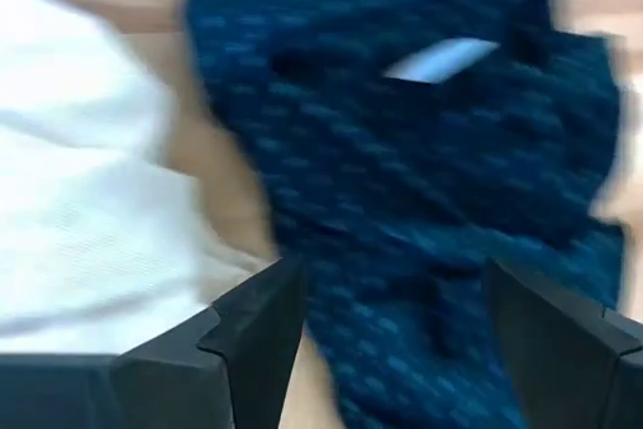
**Question:** Where along the depth axis is the white label, counting from the camera?
**Answer:** approximately 23.2cm

**Question:** To pick up the white label, how wide is it across?
**Answer:** approximately 2.0cm

**Question:** Give me the depth of the navy cloth.
**Answer:** approximately 23.2cm

